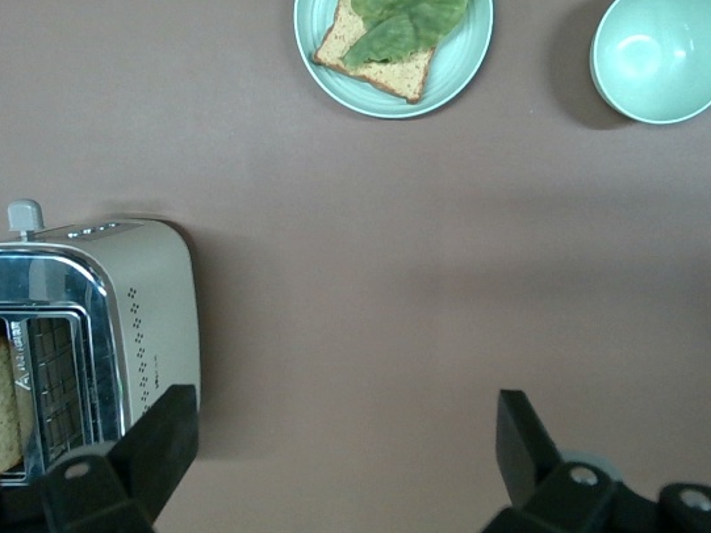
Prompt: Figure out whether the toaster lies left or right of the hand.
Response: left

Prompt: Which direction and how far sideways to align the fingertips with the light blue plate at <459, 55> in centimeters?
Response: 9.1 to the right

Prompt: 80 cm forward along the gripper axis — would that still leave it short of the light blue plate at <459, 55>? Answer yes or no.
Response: no

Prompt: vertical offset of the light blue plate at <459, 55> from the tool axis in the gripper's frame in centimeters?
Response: 20.4 up

